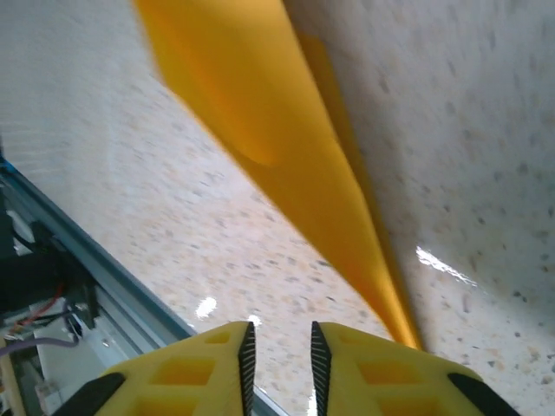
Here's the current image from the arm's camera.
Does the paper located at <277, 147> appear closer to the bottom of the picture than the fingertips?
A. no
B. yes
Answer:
A. no
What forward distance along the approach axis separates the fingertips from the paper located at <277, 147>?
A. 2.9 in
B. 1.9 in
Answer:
A. 2.9 in
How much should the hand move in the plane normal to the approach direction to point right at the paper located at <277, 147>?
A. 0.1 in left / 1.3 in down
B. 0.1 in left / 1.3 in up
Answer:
B. 0.1 in left / 1.3 in up
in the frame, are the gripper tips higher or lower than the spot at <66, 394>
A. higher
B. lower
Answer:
A. higher
